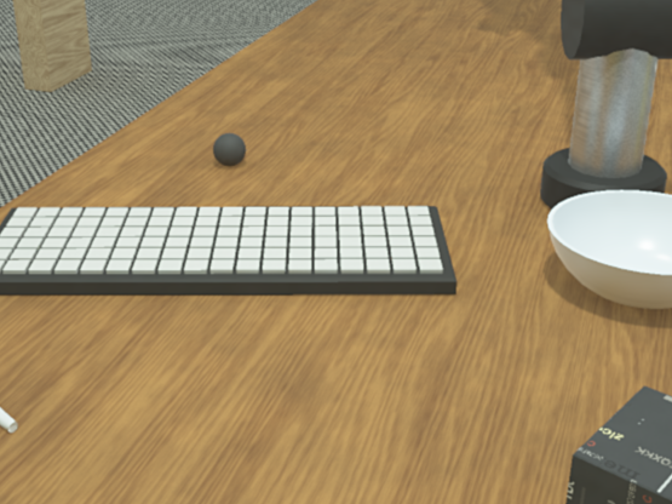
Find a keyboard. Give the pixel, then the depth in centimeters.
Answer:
(216, 252), 74.2 centimeters

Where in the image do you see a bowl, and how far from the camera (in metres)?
(648, 245), 0.766 metres

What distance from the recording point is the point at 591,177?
82.9 cm

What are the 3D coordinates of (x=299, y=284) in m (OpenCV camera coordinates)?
(-0.026, 0.023, 0.713)

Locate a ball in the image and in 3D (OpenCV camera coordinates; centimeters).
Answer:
(229, 149), at (-10.0, -9.6, 92.2)

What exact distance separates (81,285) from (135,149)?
11.84 inches

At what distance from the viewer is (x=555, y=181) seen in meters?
0.837

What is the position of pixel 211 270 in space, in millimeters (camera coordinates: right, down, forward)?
(-91, 14, 717)

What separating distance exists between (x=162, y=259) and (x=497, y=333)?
249 millimetres

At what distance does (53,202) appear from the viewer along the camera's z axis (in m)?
0.865

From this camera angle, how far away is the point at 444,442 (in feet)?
1.861

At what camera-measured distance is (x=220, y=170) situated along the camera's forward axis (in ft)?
3.065

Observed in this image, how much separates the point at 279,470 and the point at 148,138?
54.8 centimetres

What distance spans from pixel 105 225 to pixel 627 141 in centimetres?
42.6

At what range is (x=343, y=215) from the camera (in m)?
0.804

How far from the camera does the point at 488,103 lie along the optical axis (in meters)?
1.113

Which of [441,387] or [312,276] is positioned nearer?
[441,387]

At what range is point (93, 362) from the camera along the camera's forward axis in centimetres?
63.7
